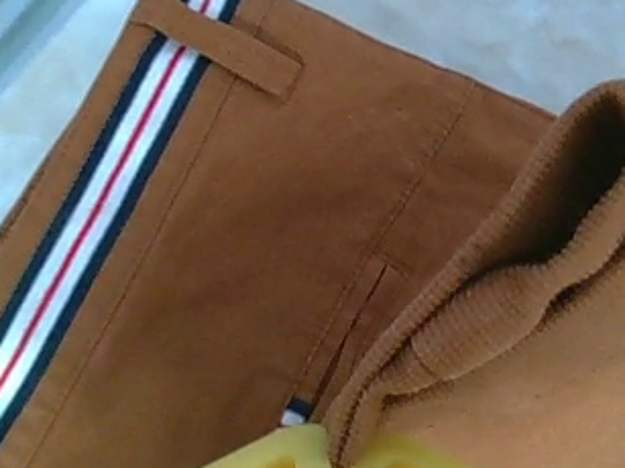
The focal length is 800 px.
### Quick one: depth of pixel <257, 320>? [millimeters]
269 millimeters

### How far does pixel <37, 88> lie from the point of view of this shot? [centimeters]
28.2 centimeters

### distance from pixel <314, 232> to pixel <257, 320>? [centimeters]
3.5 centimeters

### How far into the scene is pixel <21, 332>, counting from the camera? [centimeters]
26.3 centimeters

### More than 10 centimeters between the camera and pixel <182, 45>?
yes

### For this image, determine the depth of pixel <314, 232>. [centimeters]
27.3 centimeters

